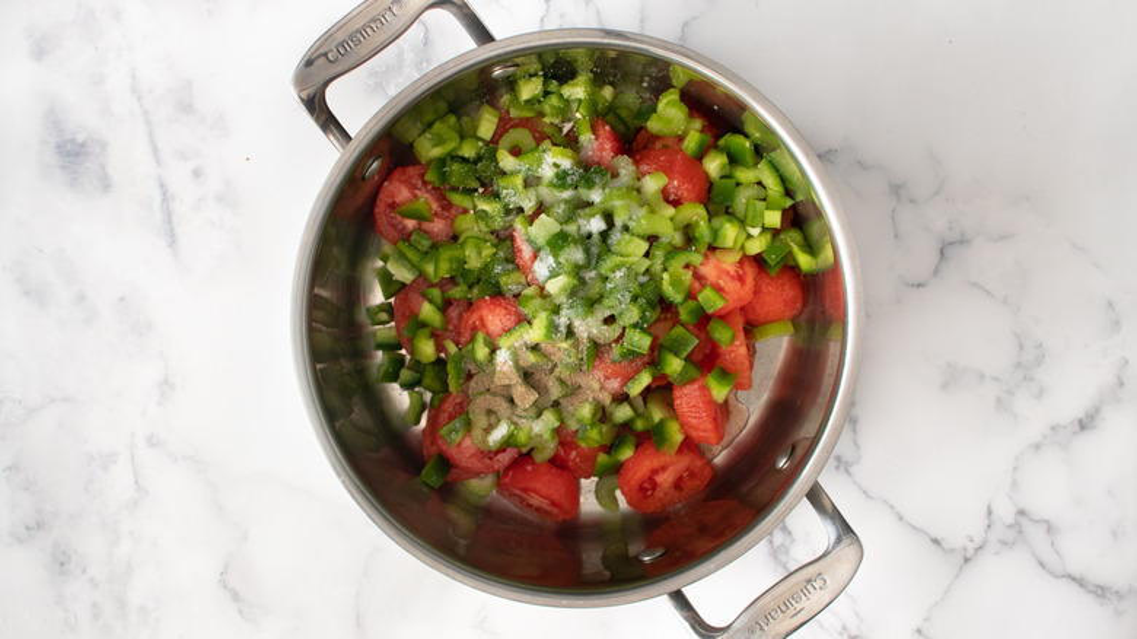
1. Guess how far the tomato half at pixel (464, 447) is from the lens. Roughly is fine.
46 cm
2. Quick sanity check: the pot rim at pixel (838, 239) more than 17 cm out from the camera? True or false?
true
3. dist the pot rim at pixel (838, 239) to the tomato half at pixel (464, 447)? Roughly is fine.
20 cm
